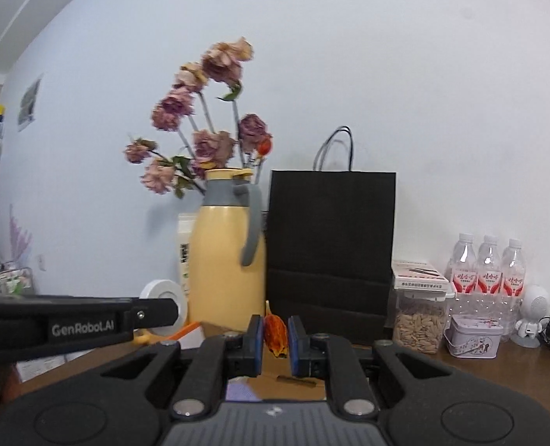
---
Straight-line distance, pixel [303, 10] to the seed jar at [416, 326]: 822mm.
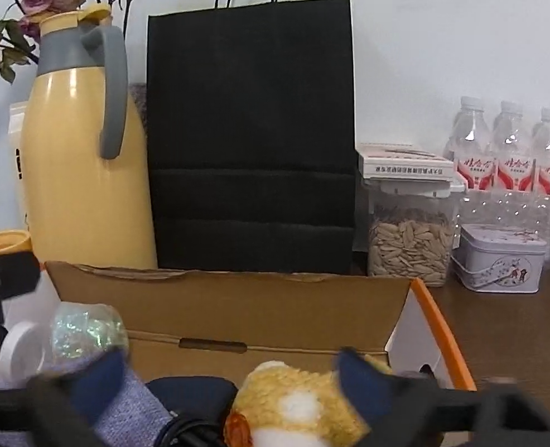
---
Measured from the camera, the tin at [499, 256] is 434mm away.
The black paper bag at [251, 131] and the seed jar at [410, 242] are 221mm apart.
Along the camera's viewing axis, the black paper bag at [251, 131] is 475mm out.
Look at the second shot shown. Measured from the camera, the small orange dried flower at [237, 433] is 175mm away.
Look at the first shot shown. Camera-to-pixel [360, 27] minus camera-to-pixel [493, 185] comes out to 90mm.
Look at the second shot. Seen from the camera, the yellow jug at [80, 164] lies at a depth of 360mm.
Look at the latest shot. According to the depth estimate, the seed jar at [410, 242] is 454mm from the camera.
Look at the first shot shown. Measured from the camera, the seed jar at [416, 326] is 459mm away.
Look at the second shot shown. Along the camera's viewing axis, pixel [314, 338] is 330mm out.
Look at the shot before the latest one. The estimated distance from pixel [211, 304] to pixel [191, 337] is 77mm.
